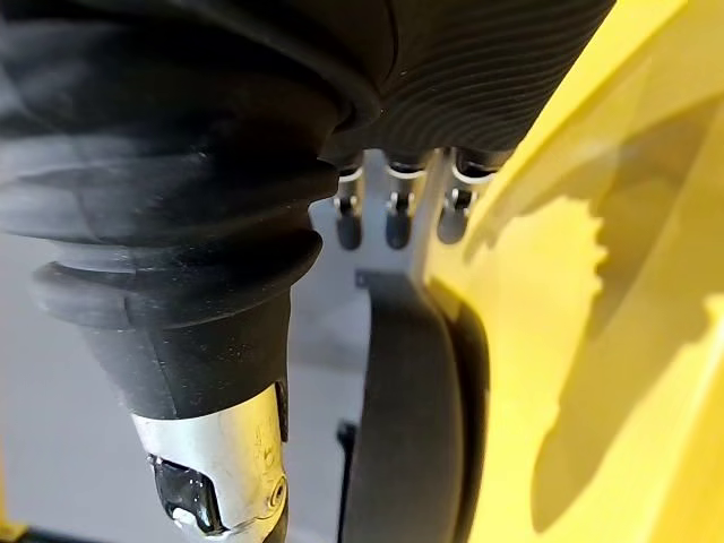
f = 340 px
Say whether the point at <152, 414> is located less than 10 cm from the camera that shot this. Yes
Could you estimate how far the point at <163, 372> is from the camera (cm)? Round it. Tell me briefly. Its depth is about 7 cm.
Let me know the depth of the point at <234, 373>. I need it in cm. Round it. Tell me briefly. Depth: 8 cm.
Are the camera and the point at <266, 236> separated by more than 5 cm? Yes
What's the distance between the point at <234, 373> and the point at <101, 334> (cm)? Round it. Tell me briefly. That's roughly 3 cm.
Tell me the distance from the camera to the point at <101, 334>. I need it in cm. Round it. Tell me briefly. Maybe 7 cm.
i need the depth for the point at <160, 355>
I need it in cm. Round it. Tell me briefly. About 7 cm.
How far back from the lens is the point at <472, 40> (cm)? Round it. Tell me briefly. 7 cm.
